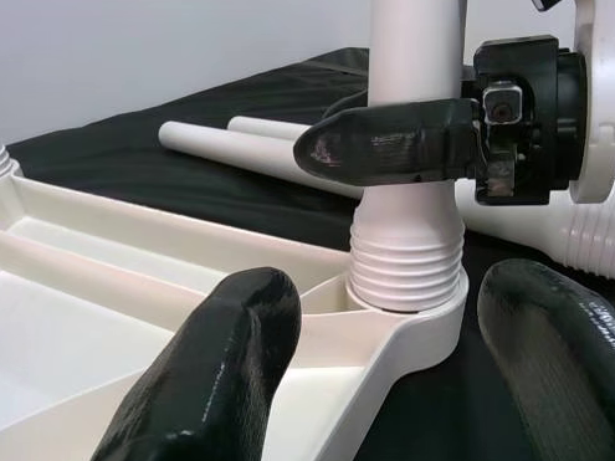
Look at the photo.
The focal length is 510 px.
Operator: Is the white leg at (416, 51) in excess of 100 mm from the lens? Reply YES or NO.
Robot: YES
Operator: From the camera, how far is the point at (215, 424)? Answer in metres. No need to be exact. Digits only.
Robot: 0.06
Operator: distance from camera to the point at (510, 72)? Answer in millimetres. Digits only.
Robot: 162
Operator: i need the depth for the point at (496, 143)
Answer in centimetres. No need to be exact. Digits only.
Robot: 16
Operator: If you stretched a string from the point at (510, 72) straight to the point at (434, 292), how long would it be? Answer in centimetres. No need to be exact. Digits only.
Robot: 9
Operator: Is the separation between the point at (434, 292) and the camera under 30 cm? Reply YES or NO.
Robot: YES
